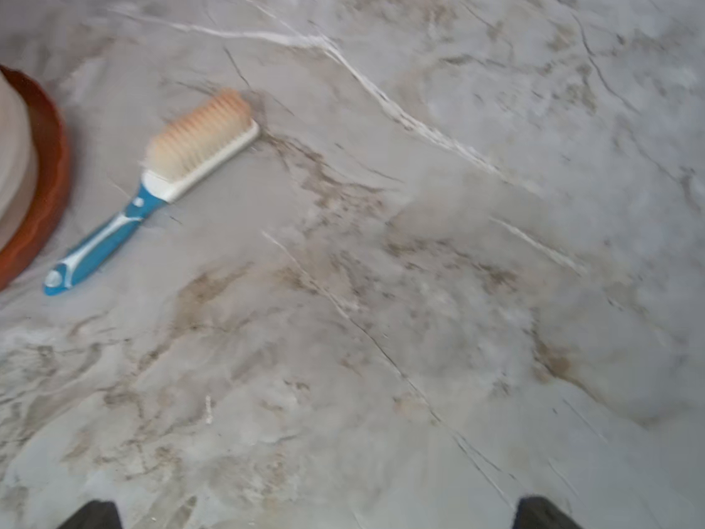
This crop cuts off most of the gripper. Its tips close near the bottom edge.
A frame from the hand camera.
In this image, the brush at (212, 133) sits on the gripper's left.
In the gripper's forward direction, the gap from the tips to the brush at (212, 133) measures 25.2 centimetres.
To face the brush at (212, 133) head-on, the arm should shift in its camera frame up.
